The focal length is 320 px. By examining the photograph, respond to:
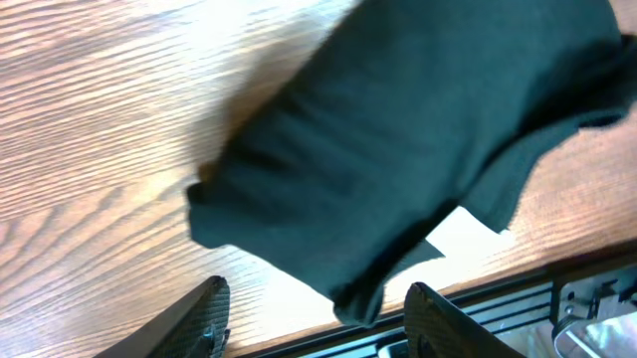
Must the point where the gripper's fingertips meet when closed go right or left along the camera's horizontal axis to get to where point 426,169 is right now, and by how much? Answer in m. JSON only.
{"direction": "right", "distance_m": 0.069}

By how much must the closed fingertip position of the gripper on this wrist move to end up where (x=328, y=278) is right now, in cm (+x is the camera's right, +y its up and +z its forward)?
(0.8, -3.5, 12.9)

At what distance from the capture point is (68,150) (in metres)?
0.209

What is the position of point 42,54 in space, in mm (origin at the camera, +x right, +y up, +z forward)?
(-158, 72, 182)

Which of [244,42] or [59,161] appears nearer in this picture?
[244,42]

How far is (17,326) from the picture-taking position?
0.893 feet

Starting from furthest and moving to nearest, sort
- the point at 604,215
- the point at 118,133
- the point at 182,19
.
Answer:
the point at 604,215 → the point at 118,133 → the point at 182,19

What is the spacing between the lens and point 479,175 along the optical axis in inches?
8.49

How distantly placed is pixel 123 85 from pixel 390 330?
0.962 ft

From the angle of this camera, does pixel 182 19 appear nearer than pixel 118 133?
Yes

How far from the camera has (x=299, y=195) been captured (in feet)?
0.626

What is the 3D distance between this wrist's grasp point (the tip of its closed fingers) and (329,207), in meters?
0.103

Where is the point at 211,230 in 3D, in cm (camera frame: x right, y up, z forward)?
(-6.3, -2.9, 18.8)

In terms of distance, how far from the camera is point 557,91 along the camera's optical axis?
0.201 meters

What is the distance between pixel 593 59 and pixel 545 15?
1.77 inches

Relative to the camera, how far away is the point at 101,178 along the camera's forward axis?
22.0cm

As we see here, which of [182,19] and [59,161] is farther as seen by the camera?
[59,161]

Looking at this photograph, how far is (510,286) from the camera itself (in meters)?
0.305

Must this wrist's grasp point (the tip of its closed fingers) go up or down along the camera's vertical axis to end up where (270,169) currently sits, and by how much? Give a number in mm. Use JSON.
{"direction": "up", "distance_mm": 40}

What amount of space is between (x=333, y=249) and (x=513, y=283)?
207mm

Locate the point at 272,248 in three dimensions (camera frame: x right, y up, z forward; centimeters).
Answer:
(-2.9, -4.2, 19.9)

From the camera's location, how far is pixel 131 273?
260 millimetres

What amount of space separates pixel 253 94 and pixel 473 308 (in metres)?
0.274

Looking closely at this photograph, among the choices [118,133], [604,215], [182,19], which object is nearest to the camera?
[182,19]

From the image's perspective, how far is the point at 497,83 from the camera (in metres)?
0.193

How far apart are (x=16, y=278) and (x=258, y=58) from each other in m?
0.256

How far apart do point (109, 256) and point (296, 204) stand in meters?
0.167
